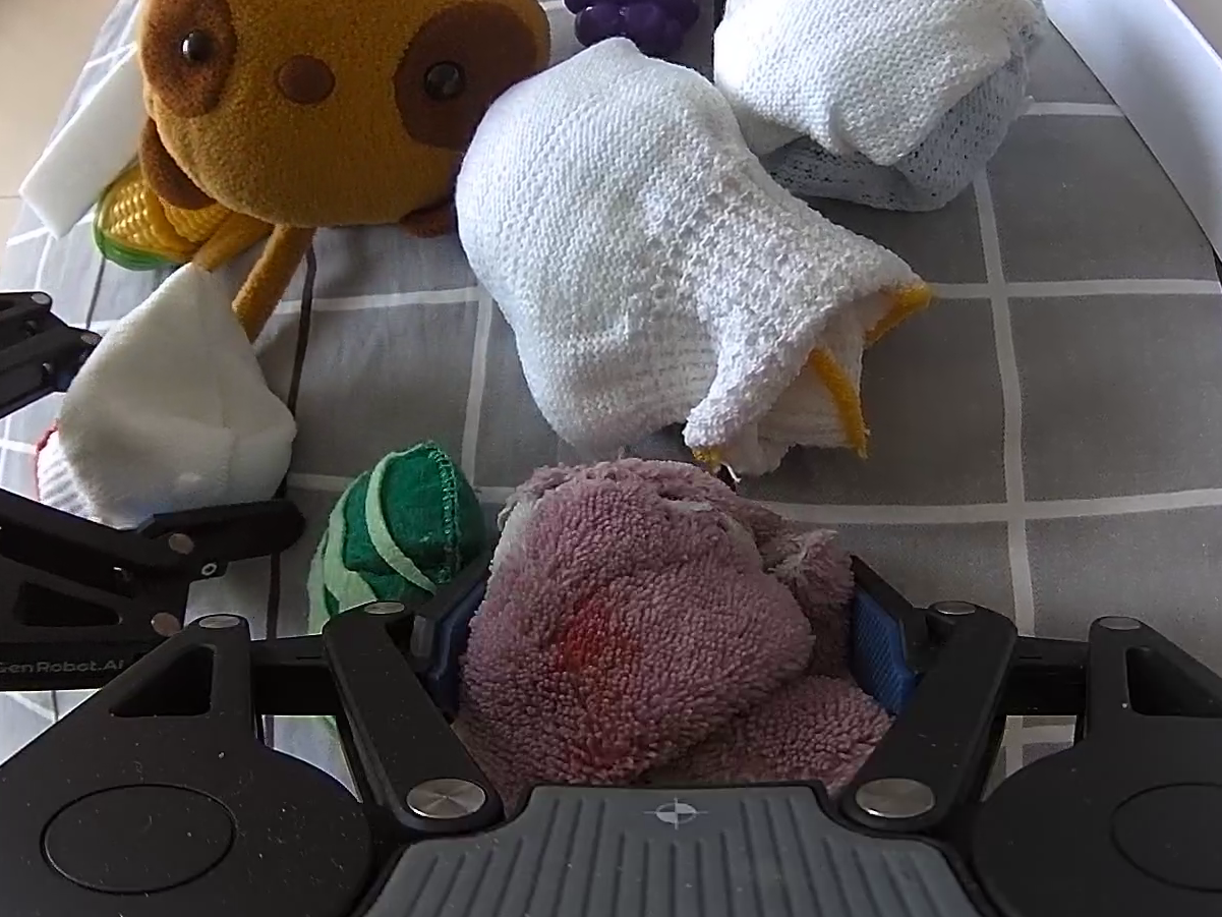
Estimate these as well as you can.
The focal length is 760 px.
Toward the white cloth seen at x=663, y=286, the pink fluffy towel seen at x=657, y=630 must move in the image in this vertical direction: up.
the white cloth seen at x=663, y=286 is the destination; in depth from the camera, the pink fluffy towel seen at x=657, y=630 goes farther
